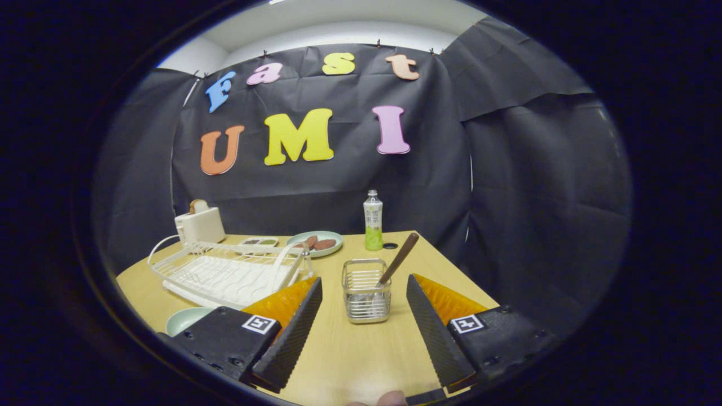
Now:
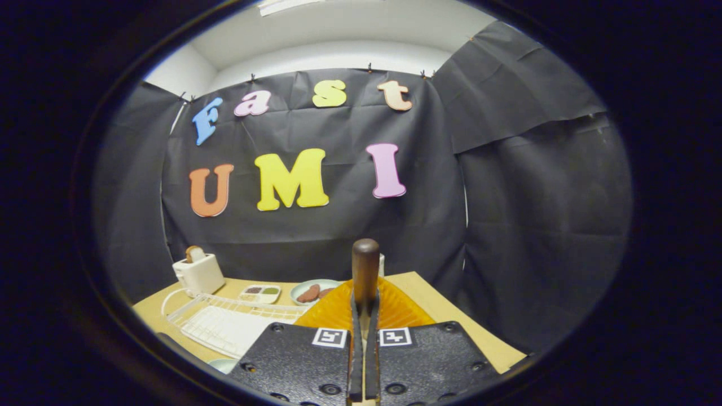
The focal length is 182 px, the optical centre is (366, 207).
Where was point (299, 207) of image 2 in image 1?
[304, 161]
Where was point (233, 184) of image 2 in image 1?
[242, 142]
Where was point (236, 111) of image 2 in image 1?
[248, 81]
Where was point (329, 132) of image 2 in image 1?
[337, 95]
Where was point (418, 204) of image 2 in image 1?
[422, 165]
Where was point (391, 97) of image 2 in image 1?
[398, 67]
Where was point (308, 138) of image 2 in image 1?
[317, 100]
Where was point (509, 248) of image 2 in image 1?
[512, 214]
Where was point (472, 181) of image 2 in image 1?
[477, 146]
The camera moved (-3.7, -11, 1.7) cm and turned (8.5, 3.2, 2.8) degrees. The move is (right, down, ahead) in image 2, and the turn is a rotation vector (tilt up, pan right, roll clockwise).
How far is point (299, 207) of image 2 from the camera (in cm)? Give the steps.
Same point in image 1: (304, 161)
Lens distortion: too large to triangulate
Depth ≈ 79.6 cm
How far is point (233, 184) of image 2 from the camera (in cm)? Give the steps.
Same point in image 1: (242, 142)
Lens distortion: too large to triangulate
Depth ≈ 71.4 cm
